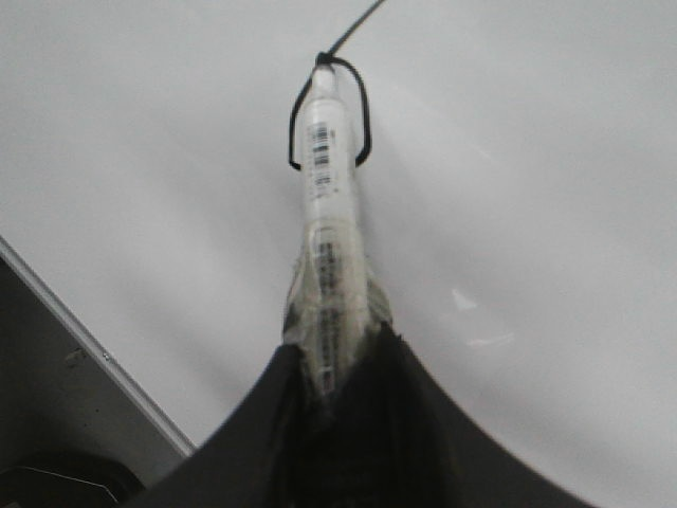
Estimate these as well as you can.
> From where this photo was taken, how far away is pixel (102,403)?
approximately 92.9 centimeters
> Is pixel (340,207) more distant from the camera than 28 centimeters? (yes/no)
no
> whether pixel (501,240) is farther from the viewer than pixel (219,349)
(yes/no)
no
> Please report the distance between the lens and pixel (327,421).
approximately 8.2 centimeters
